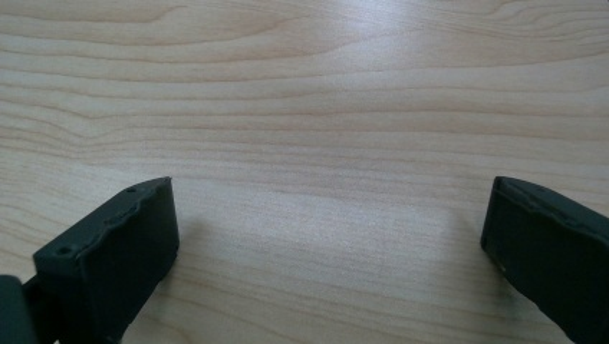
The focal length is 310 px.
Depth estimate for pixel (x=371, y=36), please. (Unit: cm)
13.6cm
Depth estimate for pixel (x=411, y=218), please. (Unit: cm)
10.0cm
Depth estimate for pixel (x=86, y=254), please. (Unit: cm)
5.5cm
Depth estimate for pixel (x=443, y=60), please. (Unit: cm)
13.0cm
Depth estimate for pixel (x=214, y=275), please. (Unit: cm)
9.2cm
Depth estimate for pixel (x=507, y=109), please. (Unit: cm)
11.9cm
